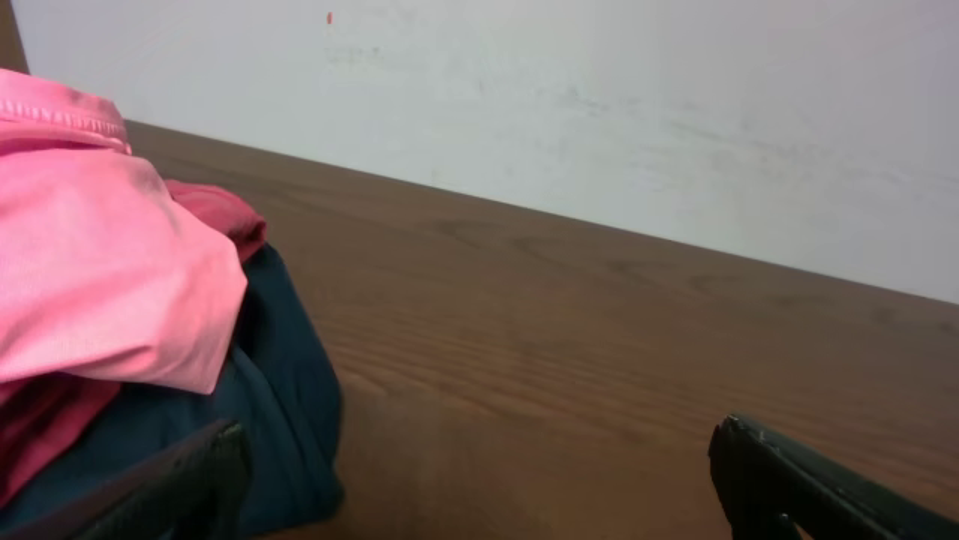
[INFO] the navy blue garment at <277, 389> left-right offset from the fingertips: left by 10.6 cm
[INFO] L/R of the salmon-pink garment at <125, 282> w.r.t. gripper: left
[INFO] the salmon-pink garment at <125, 282> offset from the jaw tips along pointing direction: 9.7 cm
[INFO] remaining stroke from the fingertips to the navy blue garment at <277, 389>: 12.9 cm
